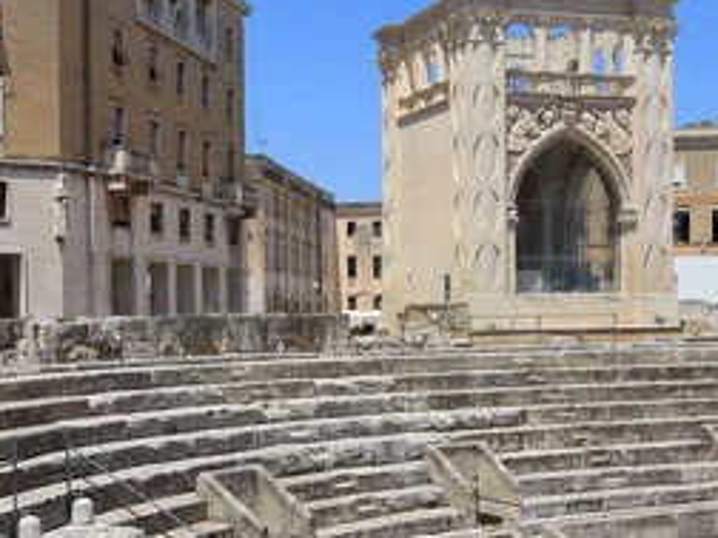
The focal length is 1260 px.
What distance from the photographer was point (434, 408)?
1871 centimetres

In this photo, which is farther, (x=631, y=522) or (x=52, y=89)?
(x=52, y=89)

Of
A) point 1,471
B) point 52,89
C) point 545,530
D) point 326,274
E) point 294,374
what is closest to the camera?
point 1,471

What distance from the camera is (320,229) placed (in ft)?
234

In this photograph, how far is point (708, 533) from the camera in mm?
17245

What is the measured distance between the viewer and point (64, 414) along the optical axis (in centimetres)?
1491

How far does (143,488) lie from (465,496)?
4.66m

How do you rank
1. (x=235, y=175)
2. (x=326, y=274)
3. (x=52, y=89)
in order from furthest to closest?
(x=326, y=274) > (x=235, y=175) > (x=52, y=89)

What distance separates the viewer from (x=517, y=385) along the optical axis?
2005 centimetres

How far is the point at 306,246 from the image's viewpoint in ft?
219

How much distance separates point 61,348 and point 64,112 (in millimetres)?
13931

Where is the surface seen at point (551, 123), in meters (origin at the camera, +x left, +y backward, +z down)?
(-4.71, -31.89, -3.56)

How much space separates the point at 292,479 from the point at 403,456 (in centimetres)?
221

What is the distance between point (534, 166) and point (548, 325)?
4205mm

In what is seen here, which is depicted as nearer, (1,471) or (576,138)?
(1,471)

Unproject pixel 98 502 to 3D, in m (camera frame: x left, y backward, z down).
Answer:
(2.81, -13.25, 2.52)

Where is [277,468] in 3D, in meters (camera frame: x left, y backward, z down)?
(1.02, -15.60, 2.50)

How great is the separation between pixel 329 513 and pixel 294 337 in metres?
7.40

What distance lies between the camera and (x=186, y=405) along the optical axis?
54.8ft

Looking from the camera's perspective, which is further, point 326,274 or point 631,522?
point 326,274

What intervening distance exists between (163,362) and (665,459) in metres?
7.53

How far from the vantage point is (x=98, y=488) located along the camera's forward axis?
13251 millimetres

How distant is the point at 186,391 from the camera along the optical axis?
16914mm
